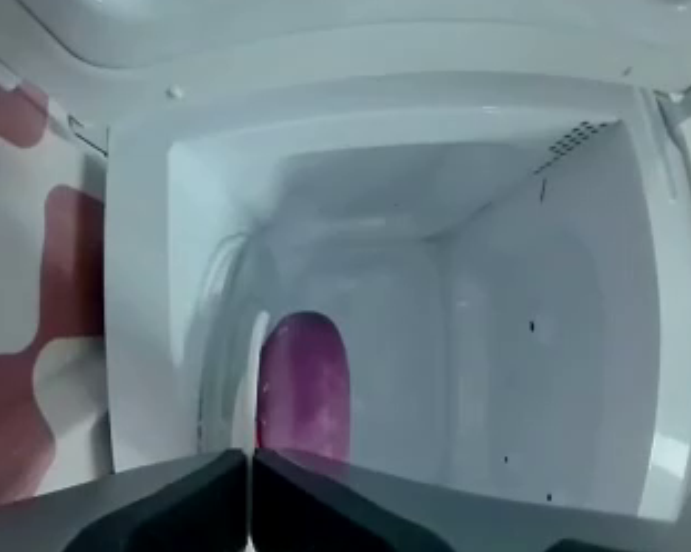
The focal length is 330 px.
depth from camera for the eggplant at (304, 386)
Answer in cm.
14.8

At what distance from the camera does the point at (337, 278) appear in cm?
35.5

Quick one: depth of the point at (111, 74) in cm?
7.5

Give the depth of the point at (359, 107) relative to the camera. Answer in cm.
10.7

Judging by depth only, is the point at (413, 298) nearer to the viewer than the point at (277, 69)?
no

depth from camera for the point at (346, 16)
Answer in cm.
7.8

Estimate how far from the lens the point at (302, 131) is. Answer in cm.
11.2

